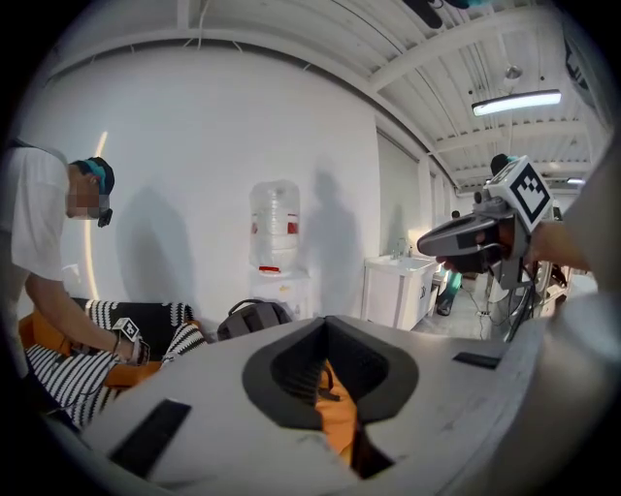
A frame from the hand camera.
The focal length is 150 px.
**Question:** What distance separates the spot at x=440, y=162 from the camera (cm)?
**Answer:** Roughly 222.2cm.

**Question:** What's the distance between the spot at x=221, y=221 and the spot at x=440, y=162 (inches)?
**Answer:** Approximately 147.4in.

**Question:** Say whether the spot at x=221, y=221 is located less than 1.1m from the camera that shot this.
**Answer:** Yes

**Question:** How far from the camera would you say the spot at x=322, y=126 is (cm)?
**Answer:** Its depth is about 100.8cm.

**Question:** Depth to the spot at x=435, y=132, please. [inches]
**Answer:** Around 63.3in.

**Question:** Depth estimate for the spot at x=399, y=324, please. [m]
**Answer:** About 1.038m.

